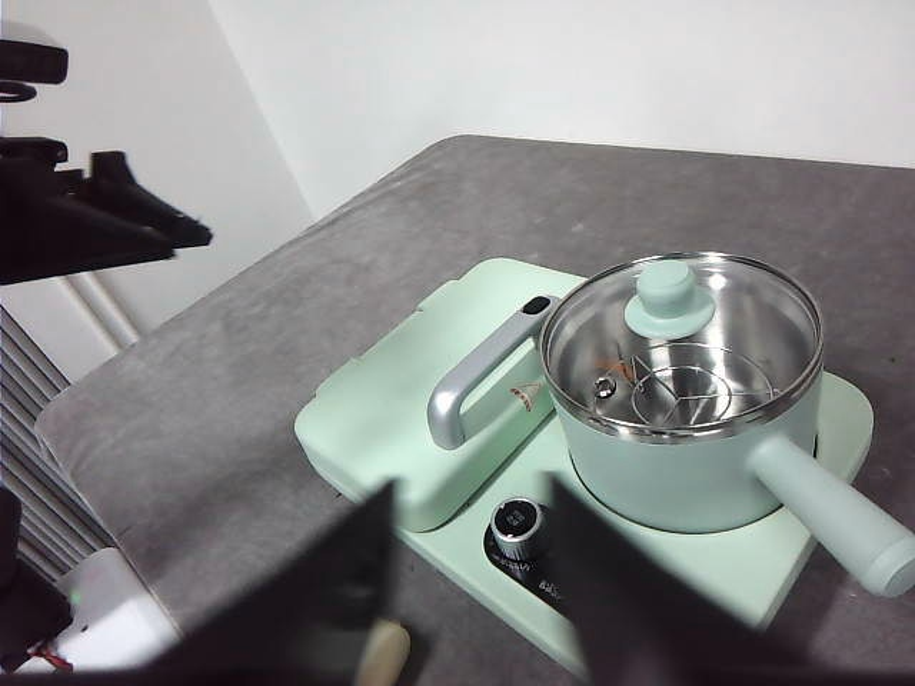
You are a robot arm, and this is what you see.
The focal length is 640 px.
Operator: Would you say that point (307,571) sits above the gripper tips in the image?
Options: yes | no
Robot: no
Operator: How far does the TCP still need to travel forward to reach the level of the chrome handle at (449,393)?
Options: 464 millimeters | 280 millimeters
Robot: 280 millimeters
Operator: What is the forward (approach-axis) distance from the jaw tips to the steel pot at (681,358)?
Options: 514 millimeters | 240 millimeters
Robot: 240 millimeters
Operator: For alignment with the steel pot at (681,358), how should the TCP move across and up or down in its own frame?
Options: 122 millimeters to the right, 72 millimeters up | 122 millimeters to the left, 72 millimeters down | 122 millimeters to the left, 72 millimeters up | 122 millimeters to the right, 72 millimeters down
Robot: 122 millimeters to the right, 72 millimeters down
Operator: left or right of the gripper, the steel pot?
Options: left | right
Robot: right
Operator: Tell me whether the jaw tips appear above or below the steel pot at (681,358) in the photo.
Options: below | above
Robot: below
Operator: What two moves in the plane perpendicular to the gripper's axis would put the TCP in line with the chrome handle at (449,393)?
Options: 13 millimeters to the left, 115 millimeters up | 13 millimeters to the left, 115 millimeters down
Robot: 13 millimeters to the left, 115 millimeters down
